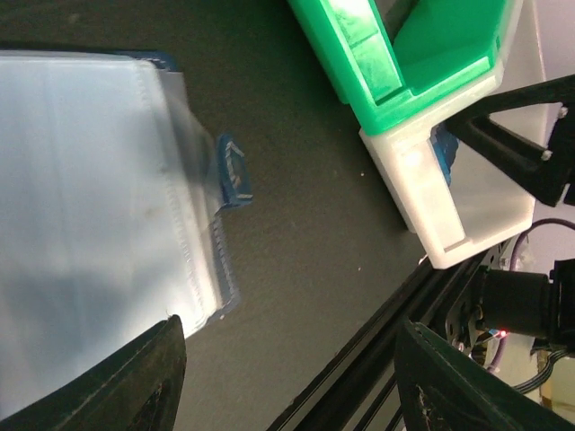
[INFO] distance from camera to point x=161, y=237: 12.2 cm
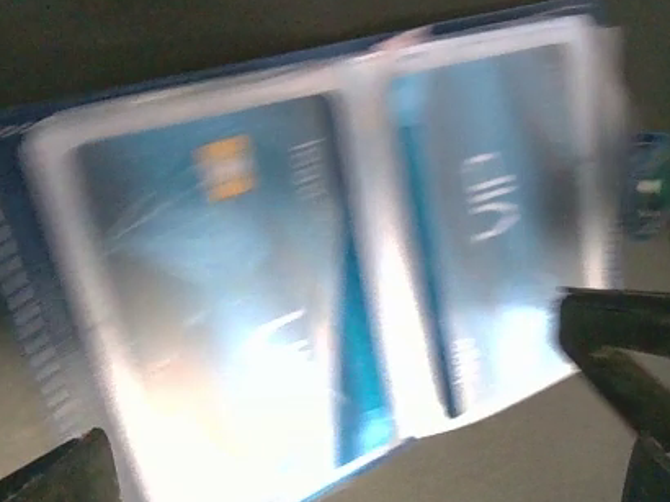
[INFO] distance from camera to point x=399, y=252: 14.5 cm
